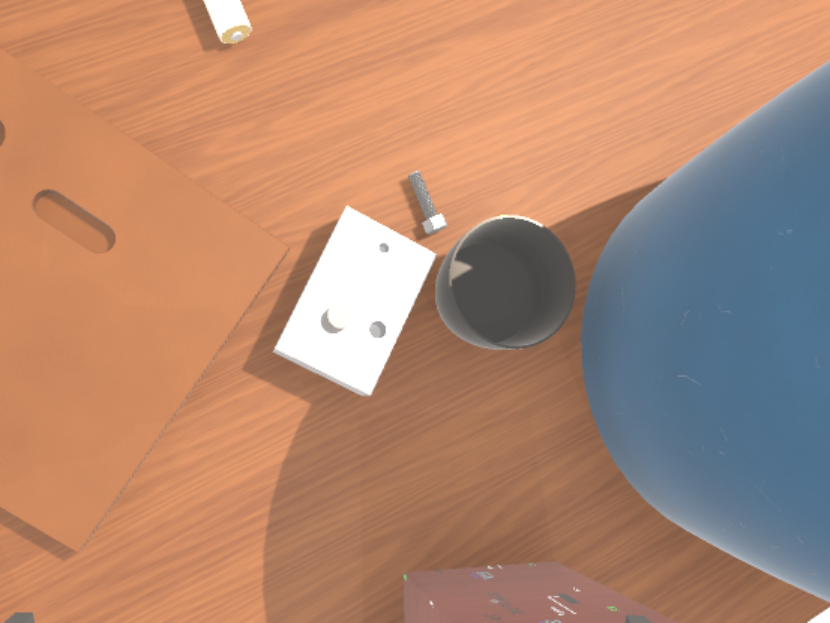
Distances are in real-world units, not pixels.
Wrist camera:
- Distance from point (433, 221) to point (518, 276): 0.05 m
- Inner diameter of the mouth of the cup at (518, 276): 0.05 m
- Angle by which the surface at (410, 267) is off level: 0°
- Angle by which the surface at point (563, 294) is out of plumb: 3°
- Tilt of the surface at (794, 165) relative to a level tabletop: 87°
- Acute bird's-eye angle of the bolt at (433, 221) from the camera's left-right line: 67°
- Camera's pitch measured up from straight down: 17°
